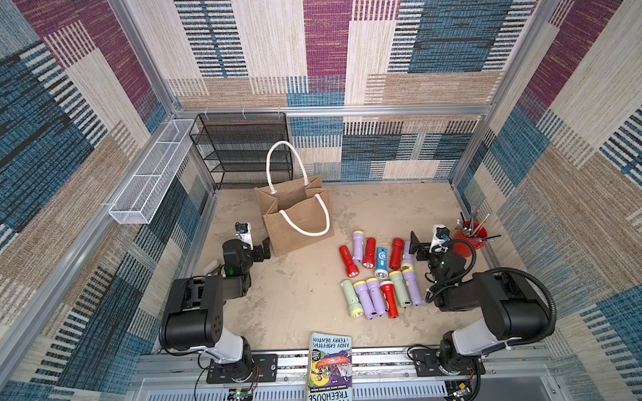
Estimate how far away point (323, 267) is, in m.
0.954
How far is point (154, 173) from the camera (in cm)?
79.2
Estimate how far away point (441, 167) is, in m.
1.213
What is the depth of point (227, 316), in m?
0.855
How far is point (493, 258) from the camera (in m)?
1.011
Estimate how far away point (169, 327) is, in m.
0.449
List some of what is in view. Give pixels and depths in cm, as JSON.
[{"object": "purple flashlight", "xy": [361, 287], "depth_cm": 86.9}, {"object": "blue flashlight", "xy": [381, 273], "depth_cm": 91.2}, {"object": "red flashlight", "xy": [368, 262], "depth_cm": 94.3}, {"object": "purple flashlight", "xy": [373, 284], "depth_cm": 87.3}, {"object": "red flashlight lower row", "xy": [387, 287], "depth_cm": 87.1}]
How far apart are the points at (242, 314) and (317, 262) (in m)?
0.316
